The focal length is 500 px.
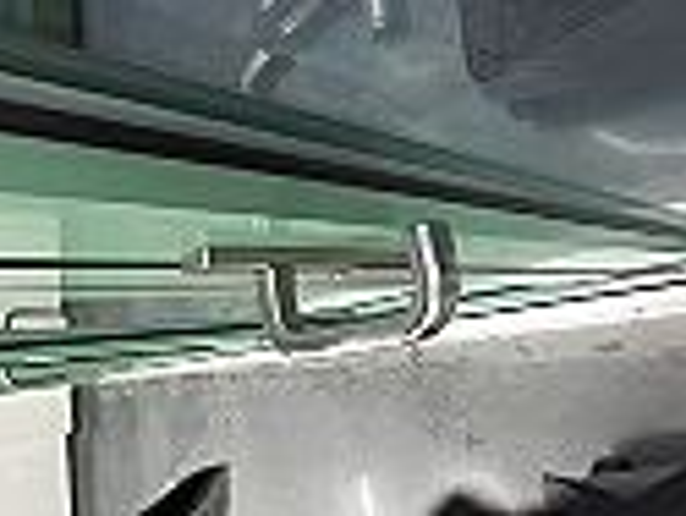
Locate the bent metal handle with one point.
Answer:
(332, 332)

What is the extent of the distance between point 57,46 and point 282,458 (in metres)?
2.058

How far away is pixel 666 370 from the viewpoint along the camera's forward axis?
1.113m

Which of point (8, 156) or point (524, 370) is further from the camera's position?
point (524, 370)

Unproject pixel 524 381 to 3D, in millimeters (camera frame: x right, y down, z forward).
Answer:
(483, 332, 1356)

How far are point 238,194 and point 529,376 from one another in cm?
128.8

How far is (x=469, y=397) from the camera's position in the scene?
4.857 ft

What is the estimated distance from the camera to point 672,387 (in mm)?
1105

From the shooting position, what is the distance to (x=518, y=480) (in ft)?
4.432

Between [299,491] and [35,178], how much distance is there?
199.7cm

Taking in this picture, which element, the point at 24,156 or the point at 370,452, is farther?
the point at 370,452

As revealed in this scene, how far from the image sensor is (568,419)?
126.7 cm

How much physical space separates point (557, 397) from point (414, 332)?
114.9 centimetres

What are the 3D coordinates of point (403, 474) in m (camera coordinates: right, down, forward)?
(0.196, 0.715, 1.644)

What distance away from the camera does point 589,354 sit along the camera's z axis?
4.054ft

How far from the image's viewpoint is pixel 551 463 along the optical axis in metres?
1.289

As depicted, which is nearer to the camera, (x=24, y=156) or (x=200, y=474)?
(x=200, y=474)

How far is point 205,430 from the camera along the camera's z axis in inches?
92.83
